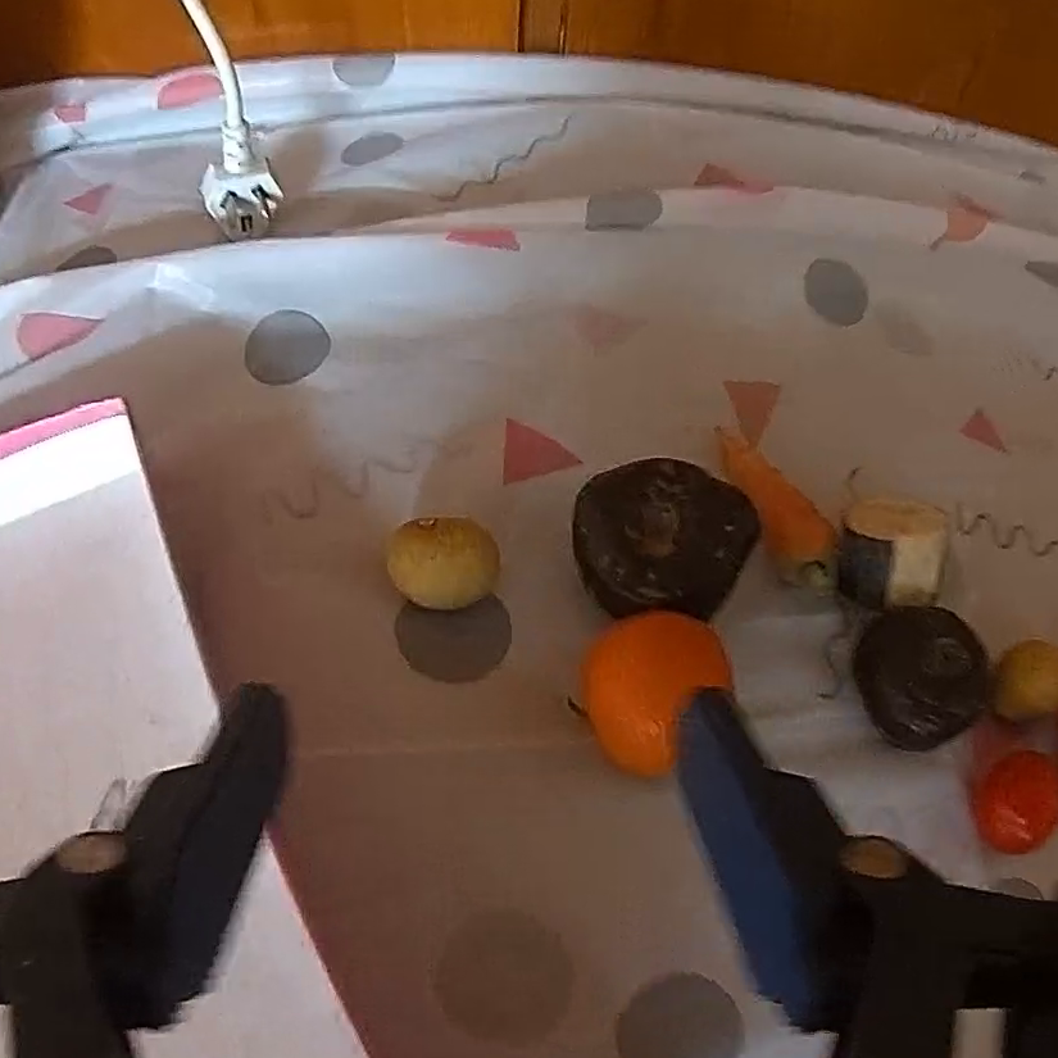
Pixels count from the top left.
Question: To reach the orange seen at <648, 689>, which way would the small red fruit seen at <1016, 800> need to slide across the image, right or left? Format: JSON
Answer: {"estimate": "left"}

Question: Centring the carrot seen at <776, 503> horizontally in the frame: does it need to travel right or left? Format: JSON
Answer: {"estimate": "left"}

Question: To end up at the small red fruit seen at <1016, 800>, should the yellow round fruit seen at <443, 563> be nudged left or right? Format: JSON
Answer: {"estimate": "right"}

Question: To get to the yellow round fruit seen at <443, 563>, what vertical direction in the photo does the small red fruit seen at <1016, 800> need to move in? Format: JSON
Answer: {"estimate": "up"}

